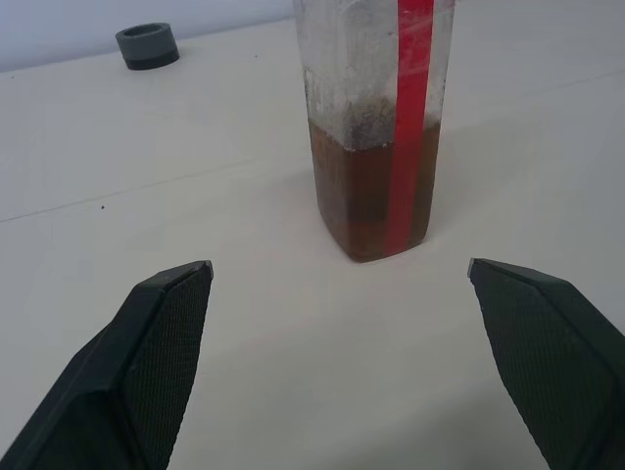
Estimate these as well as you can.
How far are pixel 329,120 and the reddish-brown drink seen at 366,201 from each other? 3.9 cm.
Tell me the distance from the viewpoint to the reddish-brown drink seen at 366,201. 17.3 cm.
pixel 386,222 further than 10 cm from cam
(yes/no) Yes.
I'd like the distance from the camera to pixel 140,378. 6.3 cm.
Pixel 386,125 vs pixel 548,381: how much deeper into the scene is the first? 8.3 cm.
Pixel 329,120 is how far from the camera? 16.1 cm.
